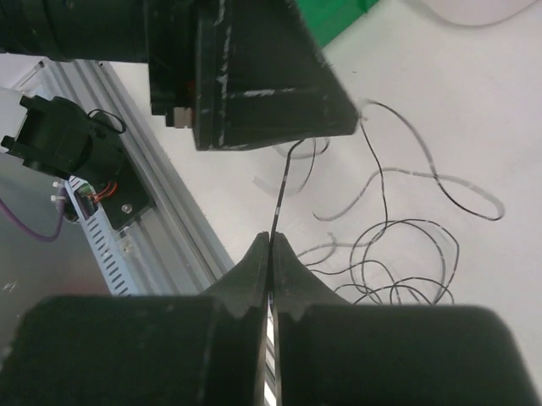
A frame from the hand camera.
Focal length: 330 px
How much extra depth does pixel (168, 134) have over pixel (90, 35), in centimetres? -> Close to 35.1 centimeters.
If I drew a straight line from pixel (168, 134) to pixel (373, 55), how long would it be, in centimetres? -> The distance is about 30.1 centimeters.
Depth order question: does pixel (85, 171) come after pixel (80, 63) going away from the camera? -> no
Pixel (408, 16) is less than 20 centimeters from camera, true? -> no
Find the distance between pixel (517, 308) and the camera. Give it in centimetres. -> The camera is 32.2 centimeters from pixel (517, 308).
